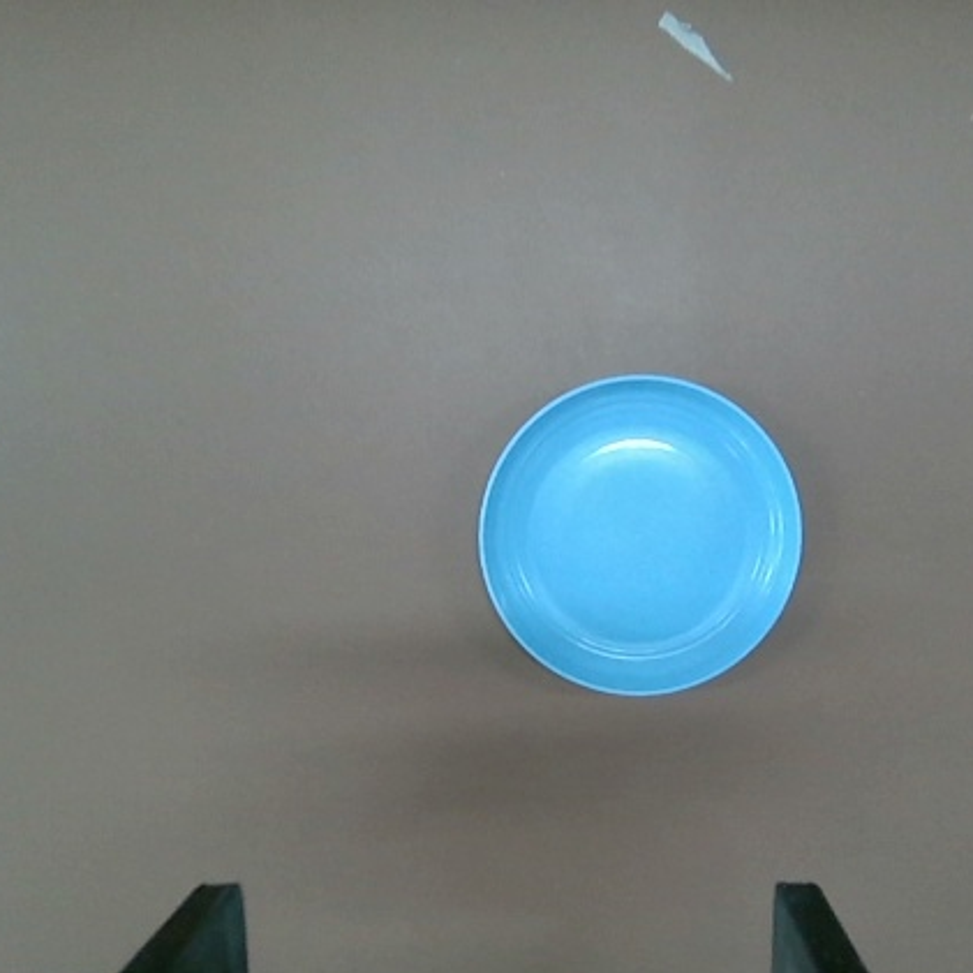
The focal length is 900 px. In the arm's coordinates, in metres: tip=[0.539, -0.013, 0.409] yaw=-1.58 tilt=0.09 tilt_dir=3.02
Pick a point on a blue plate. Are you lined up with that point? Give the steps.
Blue plate: pixel (641, 521)
Where the gripper would land: (558, 549)
Error right in the picture ~ 0.052 m
Error up in the picture ~ 0.016 m
Picture right, in the arm's axes = (cos(yaw), sin(yaw)) = (cos(-1.58), sin(-1.58)) = (-0.009, -1.000)
Picture up, in the arm's axes = (-sin(yaw), cos(yaw)) = (1.000, -0.009)
Move = error right * picture right + error up * picture up = 0.052 * (-0.009, -1.000) + 0.016 * (1.000, -0.009) = (0.016, -0.052) m
New position = tip + move = (0.539, -0.013) + (0.016, -0.052) = (0.555, -0.065) m
Length of the move = sqrt(0.016**2 + (-0.052)**2) = 0.054 m
Lined up (within 0.02 m)? 0.054 >= 0.02, so no
